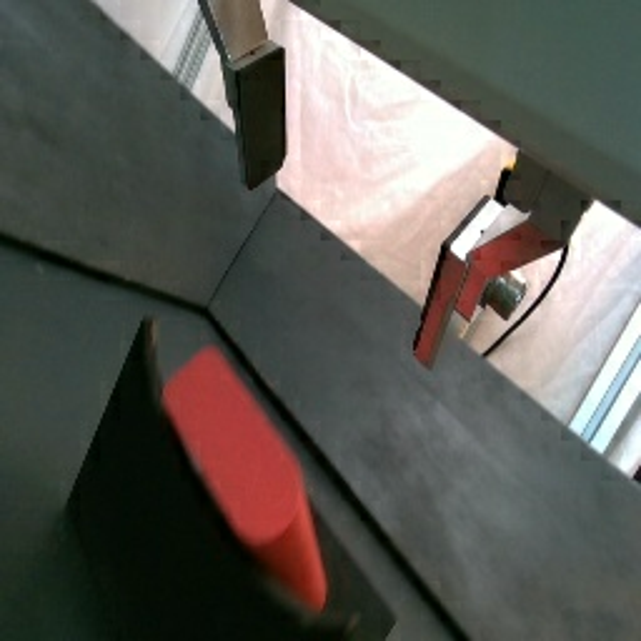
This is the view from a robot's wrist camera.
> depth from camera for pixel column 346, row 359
426 mm
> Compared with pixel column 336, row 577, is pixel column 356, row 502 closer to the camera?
no
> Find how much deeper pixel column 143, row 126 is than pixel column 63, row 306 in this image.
125 mm
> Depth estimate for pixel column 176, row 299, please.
431 mm
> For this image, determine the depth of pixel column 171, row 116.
450 mm
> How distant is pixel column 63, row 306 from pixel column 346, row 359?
263 mm
